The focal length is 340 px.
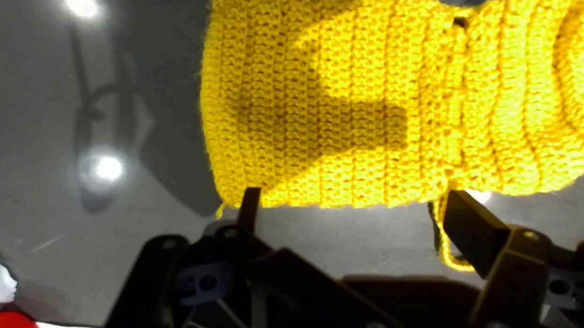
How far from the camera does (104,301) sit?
0.331 meters

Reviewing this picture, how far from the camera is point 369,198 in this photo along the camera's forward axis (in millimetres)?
227

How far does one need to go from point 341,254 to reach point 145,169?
18.8 cm

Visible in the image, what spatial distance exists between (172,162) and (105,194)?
7.0cm

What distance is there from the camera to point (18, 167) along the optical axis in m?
0.308

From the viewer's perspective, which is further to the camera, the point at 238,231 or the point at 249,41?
the point at 249,41

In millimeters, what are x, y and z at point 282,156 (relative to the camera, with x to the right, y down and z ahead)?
(-7, -5, 226)

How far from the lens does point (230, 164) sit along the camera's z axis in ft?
0.761

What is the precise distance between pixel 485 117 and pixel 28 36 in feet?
1.166

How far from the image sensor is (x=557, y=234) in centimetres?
28.8

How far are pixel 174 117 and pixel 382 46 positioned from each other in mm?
175

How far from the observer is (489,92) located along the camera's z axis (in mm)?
218

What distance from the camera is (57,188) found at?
310 millimetres

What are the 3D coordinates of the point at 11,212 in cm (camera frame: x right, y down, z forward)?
(-25.9, 4.5, 31.7)

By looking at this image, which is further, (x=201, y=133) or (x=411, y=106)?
(x=201, y=133)

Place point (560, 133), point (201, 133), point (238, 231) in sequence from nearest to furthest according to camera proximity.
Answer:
1. point (238, 231)
2. point (560, 133)
3. point (201, 133)

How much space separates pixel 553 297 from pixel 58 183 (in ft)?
1.171

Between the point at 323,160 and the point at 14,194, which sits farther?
the point at 14,194

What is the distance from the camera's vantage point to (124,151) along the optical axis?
29.8cm

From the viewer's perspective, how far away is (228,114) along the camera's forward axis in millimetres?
226

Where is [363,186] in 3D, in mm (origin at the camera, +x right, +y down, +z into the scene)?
(47, 15, 225)

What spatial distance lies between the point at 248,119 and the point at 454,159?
0.449ft

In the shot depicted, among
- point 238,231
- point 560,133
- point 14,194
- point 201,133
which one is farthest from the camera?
point 14,194
